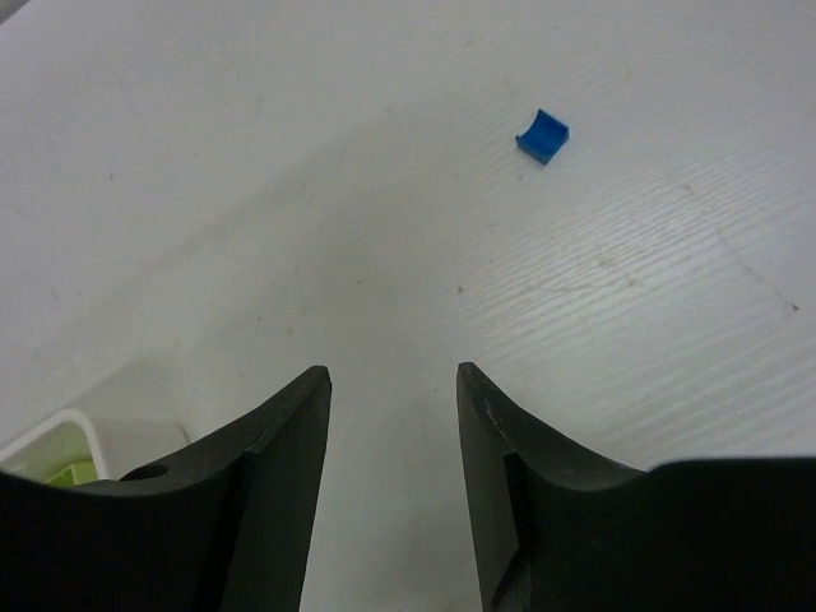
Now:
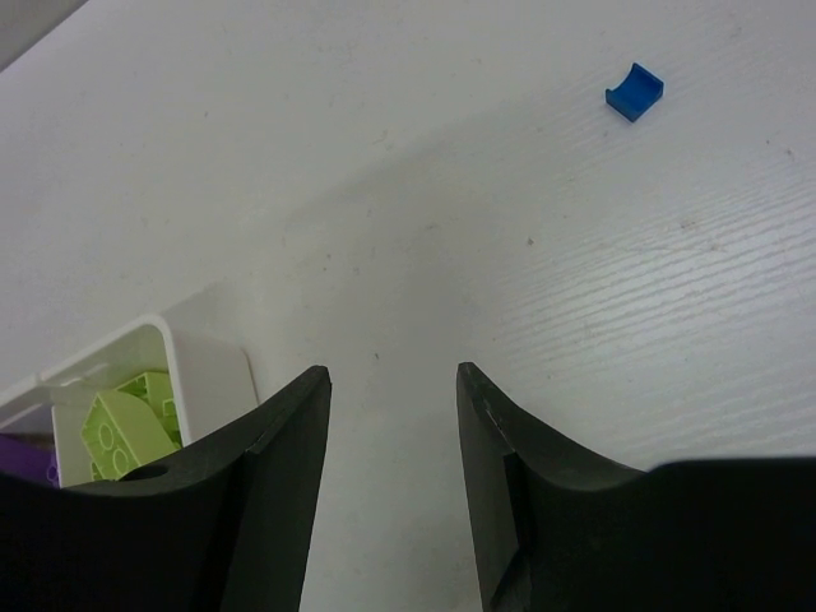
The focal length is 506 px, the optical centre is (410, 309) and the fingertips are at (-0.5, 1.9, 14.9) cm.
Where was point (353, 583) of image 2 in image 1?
out of view
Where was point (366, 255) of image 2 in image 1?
[298, 313]
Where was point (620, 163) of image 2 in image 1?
[537, 206]
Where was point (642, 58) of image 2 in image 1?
[545, 103]
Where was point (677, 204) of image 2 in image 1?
[594, 243]
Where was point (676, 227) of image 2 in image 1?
[595, 265]
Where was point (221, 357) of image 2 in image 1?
[153, 440]
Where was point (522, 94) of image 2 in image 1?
[435, 142]
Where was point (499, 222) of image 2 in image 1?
[428, 271]
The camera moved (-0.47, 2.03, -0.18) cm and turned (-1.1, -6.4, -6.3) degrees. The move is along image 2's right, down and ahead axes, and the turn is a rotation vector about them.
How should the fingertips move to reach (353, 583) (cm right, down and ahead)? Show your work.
Match in image 1: out of view, so can't triangulate
Estimated depth ≈ 22.5 cm
Right of the camera = (x - centre x) · depth / focal length = (353 - 410) · 22.5 / 506 = -2.5 cm
Down from the camera = (y - centre y) · depth / focal length = (583 - 309) · 22.5 / 506 = 12.2 cm
Offset = (right, down, depth) - fingertips = (-2.5, 12.2, 22.5) - (-0.5, 1.9, 14.9) = (-2.0, 10.3, 7.6) cm
Would the fingertips close on that exact spot? no
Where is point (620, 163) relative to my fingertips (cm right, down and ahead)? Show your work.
Match in image 1: (537, 206)
Lens distortion: small
With the camera's turn undone = (537, 206) rotated by (1.1, 6.4, 6.3) degrees = (611, 210)
Disparity in y = 210 - 163 = 47 px
Pixels from centre = 210 - 309 = -99 px
Depth = (focal length · move down - pixels from centre · move ahead) / disparity = (506 · 2.03 - (-99) · (-0.18)) / 47 = (1027.18 - 17.82) / 47 = 1009.36 / 47 = 21.5 cm
Right of the camera = (x - centre x) · depth / focal length = (620 - 410) · 21.5 / 506 = 8.9 cm
Down from the camera = (y - centre y) · depth / focal length = (163 - 309) · 21.5 / 506 = -6.2 cm
Offset = (right, down, depth) - fingertips = (8.9, -6.2, 21.5) - (-0.5, 1.9, 14.9) = (9.4, -8.1, 6.6) cm
Would the fingertips close on that exact spot? no
